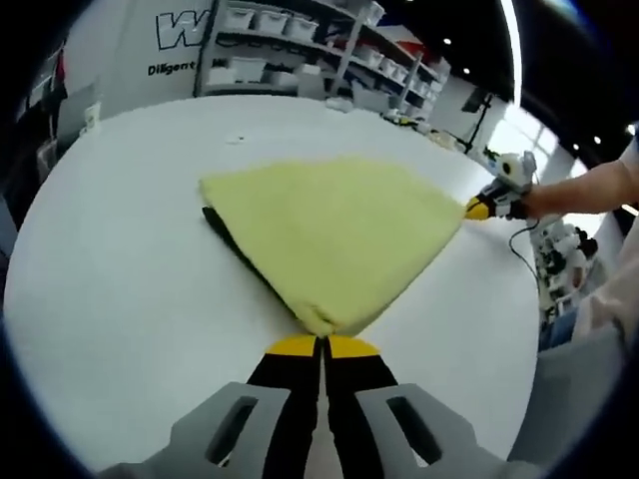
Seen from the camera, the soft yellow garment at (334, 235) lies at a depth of 0.195 m.
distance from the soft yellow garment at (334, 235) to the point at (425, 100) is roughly 5.004 m
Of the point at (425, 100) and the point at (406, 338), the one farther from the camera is the point at (425, 100).
